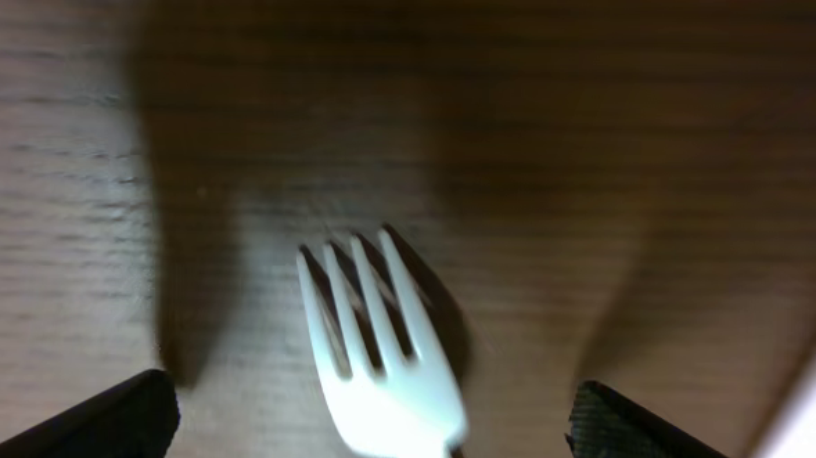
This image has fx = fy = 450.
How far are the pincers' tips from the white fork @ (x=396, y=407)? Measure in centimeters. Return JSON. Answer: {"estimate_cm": 0.8}
